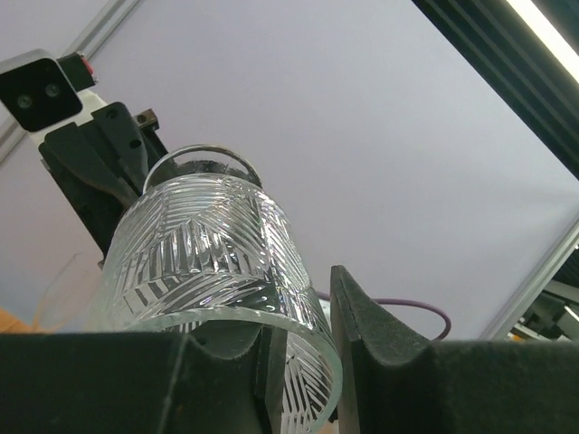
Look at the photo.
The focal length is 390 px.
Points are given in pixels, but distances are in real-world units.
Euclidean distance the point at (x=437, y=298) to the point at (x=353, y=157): 0.370 meters
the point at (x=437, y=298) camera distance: 0.855 meters
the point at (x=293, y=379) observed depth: 0.117 meters
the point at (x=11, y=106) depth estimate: 0.259 meters
